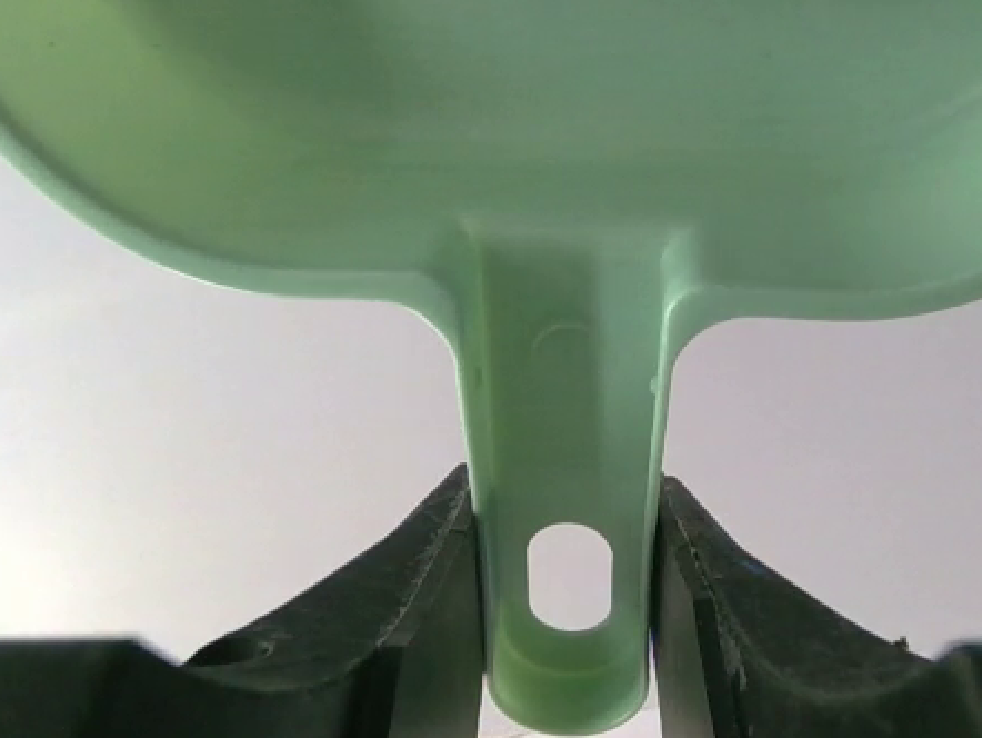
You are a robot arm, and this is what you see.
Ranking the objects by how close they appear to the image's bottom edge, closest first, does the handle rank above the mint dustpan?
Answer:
yes
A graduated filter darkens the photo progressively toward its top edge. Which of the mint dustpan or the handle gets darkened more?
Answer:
the mint dustpan
